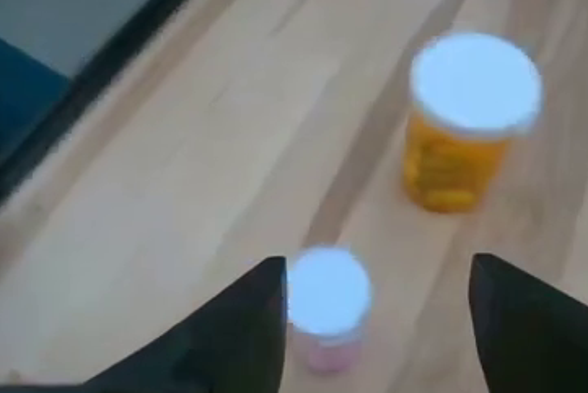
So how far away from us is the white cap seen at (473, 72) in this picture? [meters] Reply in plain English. From the lens, the white cap seen at (473, 72) is about 0.18 m away.
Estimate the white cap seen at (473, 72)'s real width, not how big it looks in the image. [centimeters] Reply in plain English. In reality, the white cap seen at (473, 72) is 4 cm wide.
